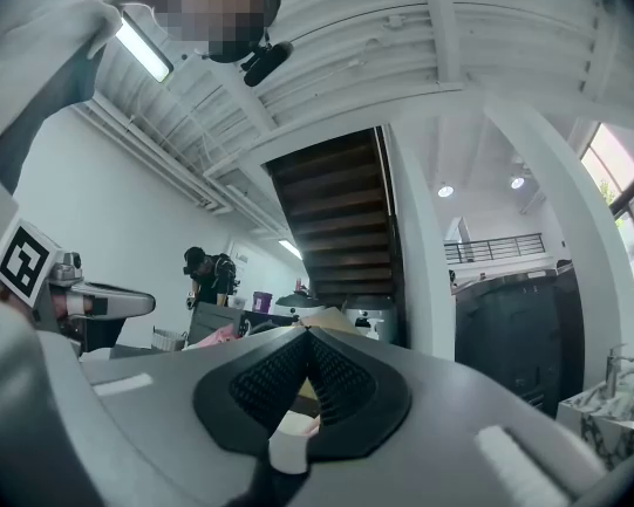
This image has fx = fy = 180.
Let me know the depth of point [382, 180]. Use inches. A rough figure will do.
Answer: Approximately 63 inches.
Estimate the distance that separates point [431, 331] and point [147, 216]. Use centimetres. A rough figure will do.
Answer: Approximately 291 centimetres.
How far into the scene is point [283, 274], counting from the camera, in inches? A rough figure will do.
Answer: Approximately 146 inches.
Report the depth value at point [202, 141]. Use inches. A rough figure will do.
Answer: Approximately 62 inches.
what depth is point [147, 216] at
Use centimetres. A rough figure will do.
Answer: Approximately 165 centimetres.
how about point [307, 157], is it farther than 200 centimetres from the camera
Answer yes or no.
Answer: No.
